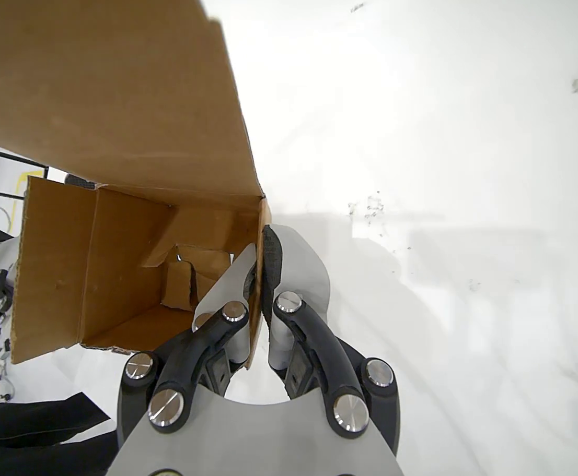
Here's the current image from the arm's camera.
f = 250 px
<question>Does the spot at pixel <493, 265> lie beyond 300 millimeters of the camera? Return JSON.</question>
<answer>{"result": false}</answer>
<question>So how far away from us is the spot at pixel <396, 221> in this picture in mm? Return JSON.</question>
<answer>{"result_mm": 177}</answer>
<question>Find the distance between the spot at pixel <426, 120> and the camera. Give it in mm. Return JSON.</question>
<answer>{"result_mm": 176}</answer>
